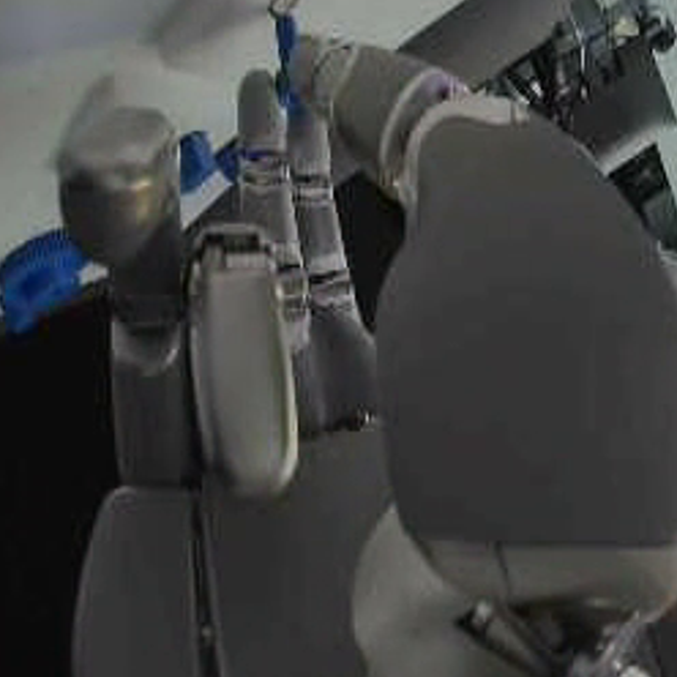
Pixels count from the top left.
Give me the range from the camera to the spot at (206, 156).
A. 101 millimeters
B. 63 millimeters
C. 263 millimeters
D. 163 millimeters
D. 163 millimeters
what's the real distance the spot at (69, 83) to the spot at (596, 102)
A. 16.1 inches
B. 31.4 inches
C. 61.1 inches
C. 61.1 inches
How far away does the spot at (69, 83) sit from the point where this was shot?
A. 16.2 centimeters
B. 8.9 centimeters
B. 8.9 centimeters
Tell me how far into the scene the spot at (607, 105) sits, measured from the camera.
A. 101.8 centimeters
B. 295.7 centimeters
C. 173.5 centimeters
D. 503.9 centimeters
A. 101.8 centimeters
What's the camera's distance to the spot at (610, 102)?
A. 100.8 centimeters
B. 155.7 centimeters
A. 100.8 centimeters
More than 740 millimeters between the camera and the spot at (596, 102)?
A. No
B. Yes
B. Yes
